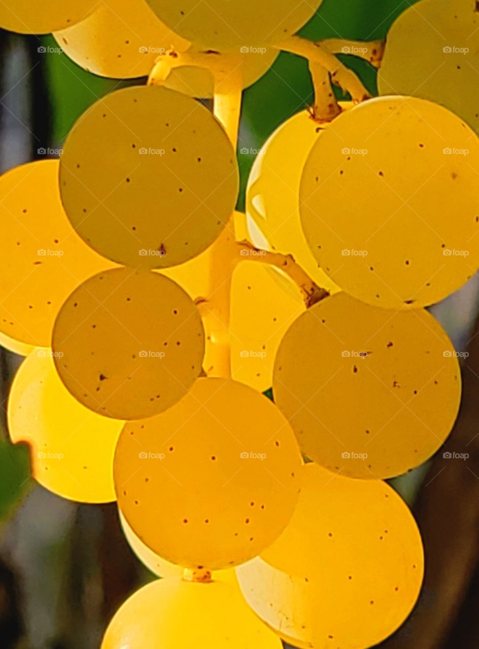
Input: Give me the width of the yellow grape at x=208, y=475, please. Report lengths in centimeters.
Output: 1.6
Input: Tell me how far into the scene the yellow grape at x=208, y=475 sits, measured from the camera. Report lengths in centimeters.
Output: 10.5
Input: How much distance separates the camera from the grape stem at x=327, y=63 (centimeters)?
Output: 10.9
